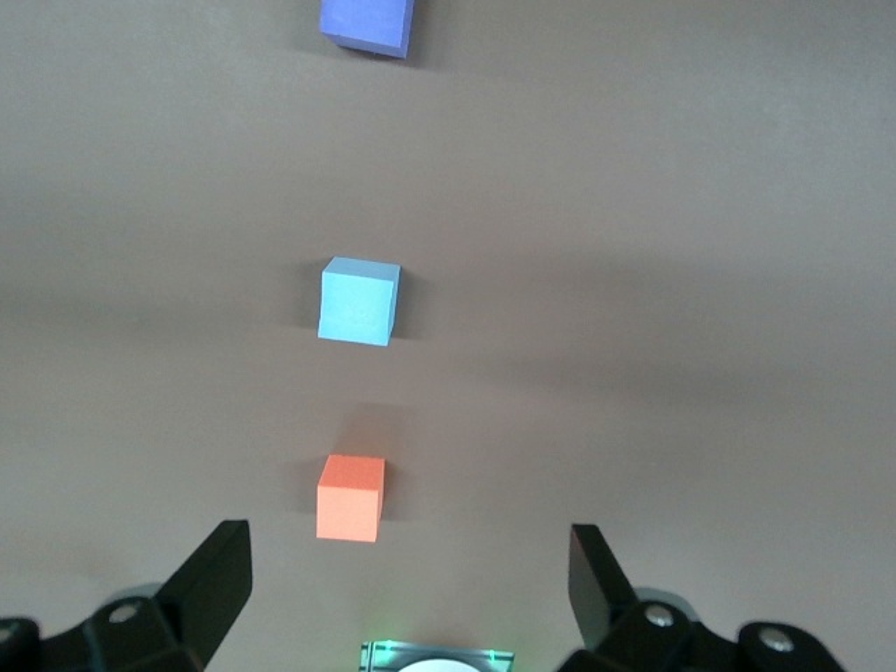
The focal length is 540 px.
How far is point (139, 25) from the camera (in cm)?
43.8
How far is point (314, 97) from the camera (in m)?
0.46
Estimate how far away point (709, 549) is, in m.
0.64
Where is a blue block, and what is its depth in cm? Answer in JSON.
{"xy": [359, 290], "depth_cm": 45.8}
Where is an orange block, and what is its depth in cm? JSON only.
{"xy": [350, 489], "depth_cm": 53.3}
